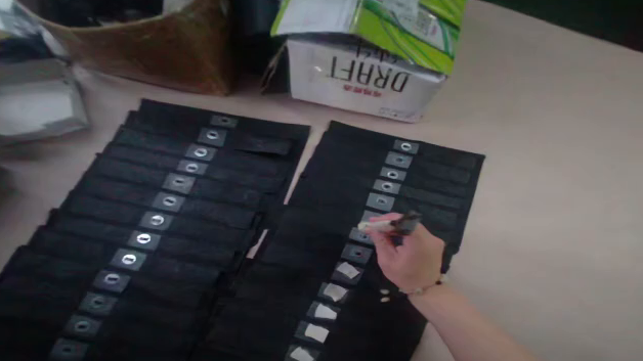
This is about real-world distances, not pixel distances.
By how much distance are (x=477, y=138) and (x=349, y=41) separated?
0.942ft

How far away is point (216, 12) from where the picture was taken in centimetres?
49.4

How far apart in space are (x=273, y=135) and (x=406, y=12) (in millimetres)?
283

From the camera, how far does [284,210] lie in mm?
481

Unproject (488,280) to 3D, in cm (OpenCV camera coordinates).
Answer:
(24.7, 19.4, 43.2)

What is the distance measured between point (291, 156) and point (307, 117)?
9.6 cm

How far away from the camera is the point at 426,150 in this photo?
542 mm

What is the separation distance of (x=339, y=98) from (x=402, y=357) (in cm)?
51.1

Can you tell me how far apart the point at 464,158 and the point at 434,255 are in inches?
10.71

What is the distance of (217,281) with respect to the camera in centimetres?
42.8

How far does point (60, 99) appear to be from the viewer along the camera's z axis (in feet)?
1.701

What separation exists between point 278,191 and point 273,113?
18.1 cm

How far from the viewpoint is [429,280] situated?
341mm

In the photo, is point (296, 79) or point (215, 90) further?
point (215, 90)

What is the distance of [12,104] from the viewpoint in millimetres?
511

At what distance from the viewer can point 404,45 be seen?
44.0 cm

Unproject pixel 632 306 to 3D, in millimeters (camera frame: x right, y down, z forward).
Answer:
(470, 249, 412)

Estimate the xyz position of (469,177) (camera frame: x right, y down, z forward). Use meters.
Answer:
(0.243, -0.006, 0.516)

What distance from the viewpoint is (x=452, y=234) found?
1.541 feet

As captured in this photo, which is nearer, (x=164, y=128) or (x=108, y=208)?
(x=108, y=208)
